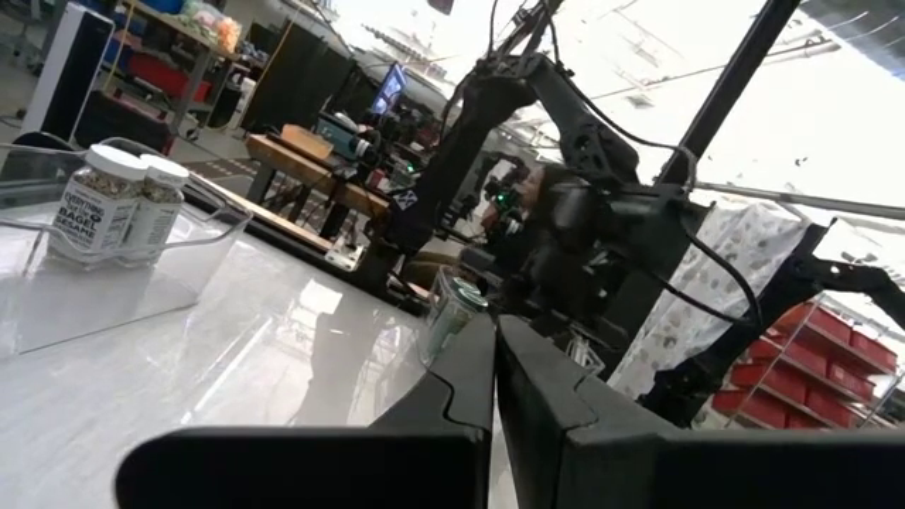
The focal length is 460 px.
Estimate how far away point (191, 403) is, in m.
0.35
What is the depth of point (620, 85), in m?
4.46
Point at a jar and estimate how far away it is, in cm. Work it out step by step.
Position in the image: (99, 202)
Edge pixels: (75, 260), (119, 150)
Size in the image = √((119 − 75)² + (260 − 150)²) = 118 px
Real size ≈ 10.9 cm
Distance = focal length × real size ÷ size in the image = 460 × 10.9 ÷ 118 = 42.5 cm
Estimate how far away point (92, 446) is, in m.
0.28
